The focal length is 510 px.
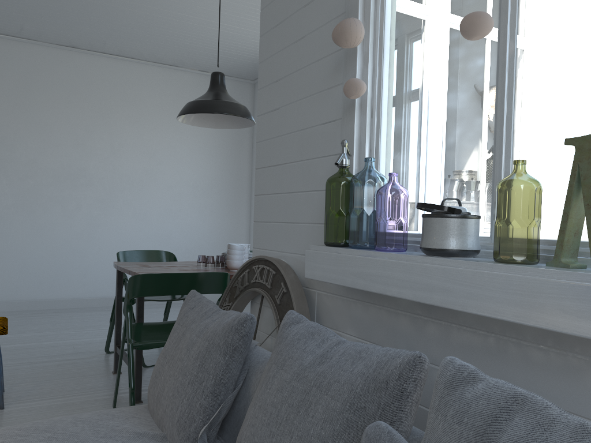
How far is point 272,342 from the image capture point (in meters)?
2.65

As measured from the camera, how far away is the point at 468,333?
1534 millimetres

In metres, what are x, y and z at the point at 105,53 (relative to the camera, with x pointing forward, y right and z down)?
(7.38, -2.74, -2.55)

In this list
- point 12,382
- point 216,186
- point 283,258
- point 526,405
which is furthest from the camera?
point 216,186

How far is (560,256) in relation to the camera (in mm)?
1214

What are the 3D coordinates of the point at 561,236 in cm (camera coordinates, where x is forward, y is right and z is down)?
(121, 63, 1)

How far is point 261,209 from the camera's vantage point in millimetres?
2798

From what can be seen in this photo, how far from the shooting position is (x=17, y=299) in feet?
22.8

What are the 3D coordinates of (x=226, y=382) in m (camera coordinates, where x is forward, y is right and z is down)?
(1.71, -0.23, 0.50)

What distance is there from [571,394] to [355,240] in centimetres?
666

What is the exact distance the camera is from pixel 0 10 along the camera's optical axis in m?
5.96

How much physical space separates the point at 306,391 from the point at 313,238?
1.07 m

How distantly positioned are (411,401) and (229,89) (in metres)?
7.83

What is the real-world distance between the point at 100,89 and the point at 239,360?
6711 mm

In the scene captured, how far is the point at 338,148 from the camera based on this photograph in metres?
2.16

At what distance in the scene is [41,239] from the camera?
7.07 meters

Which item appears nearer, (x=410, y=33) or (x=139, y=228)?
(x=410, y=33)

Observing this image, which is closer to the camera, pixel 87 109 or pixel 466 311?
pixel 466 311

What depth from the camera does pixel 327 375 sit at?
131 cm

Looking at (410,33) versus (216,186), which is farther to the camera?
(216,186)

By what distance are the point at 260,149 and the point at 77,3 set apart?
4.16 meters

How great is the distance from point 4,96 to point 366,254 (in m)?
6.79

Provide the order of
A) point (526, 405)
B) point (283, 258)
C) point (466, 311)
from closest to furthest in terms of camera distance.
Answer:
point (526, 405) < point (466, 311) < point (283, 258)
